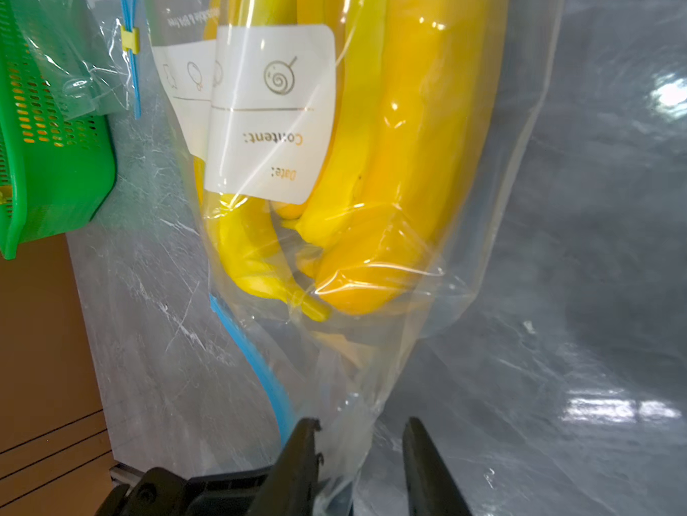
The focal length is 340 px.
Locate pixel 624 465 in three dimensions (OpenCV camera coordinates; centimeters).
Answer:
(10.2, 7.0, 12.2)

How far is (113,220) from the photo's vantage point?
0.469 m

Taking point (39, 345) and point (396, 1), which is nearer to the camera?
point (396, 1)

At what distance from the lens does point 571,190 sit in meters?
0.118

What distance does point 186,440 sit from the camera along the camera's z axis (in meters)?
0.404

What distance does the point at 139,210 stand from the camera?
401 mm

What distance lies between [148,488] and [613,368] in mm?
191

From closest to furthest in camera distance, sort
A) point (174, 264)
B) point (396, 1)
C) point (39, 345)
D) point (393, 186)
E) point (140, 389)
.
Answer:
point (396, 1) < point (393, 186) < point (174, 264) < point (140, 389) < point (39, 345)

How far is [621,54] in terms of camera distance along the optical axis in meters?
0.103

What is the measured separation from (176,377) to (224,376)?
0.112 metres

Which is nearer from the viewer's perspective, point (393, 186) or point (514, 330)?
point (393, 186)

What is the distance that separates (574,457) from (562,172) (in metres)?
0.103

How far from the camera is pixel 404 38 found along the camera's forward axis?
0.094m

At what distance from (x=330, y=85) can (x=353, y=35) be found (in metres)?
0.015

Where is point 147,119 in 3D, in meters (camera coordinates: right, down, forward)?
(-0.200, -0.133, 0.353)

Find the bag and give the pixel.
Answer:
(511, 156)

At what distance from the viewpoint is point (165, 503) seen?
147mm

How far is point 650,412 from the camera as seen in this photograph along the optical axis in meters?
0.114
